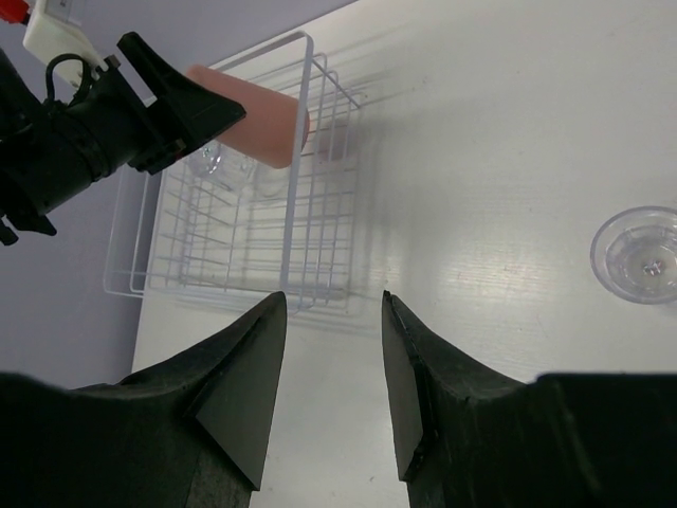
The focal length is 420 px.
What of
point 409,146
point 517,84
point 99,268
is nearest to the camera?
point 517,84

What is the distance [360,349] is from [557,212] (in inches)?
9.82

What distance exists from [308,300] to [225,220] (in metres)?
0.227

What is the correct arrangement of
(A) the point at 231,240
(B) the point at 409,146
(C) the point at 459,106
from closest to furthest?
1. (C) the point at 459,106
2. (B) the point at 409,146
3. (A) the point at 231,240

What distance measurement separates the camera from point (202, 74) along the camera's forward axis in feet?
1.332

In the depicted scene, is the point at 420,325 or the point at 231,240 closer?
the point at 420,325

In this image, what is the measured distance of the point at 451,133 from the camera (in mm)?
443

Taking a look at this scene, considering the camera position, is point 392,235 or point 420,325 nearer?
point 420,325

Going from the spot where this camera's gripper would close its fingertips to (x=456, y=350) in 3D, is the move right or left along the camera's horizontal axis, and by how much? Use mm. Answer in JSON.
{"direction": "right", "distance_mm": 30}

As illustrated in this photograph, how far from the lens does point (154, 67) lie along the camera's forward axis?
0.342m

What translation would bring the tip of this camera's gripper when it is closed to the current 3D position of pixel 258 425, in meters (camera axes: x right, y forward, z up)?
(-0.018, -0.041, -0.027)

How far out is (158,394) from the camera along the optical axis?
0.200ft

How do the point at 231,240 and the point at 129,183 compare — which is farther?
the point at 129,183

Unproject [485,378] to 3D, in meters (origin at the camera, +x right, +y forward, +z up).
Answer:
(0.025, 0.075, -0.023)

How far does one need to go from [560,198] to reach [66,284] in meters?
0.781

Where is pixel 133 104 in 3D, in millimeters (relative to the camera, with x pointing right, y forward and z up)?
(-175, 337, 121)

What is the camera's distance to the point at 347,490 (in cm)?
45.3

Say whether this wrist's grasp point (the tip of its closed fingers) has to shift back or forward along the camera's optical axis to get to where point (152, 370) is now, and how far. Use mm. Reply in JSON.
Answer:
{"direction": "back", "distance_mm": 68}

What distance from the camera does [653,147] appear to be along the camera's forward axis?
32.9 cm

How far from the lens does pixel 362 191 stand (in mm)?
505

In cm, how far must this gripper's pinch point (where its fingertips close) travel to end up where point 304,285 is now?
39.1

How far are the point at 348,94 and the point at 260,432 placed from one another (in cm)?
50.3

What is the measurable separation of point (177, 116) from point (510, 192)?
0.307m

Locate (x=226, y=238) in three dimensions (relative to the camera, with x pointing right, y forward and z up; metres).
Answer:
(-0.190, 0.658, 0.020)

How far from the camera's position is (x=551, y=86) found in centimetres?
38.5

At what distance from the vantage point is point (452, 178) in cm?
43.4

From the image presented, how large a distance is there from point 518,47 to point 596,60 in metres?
0.076
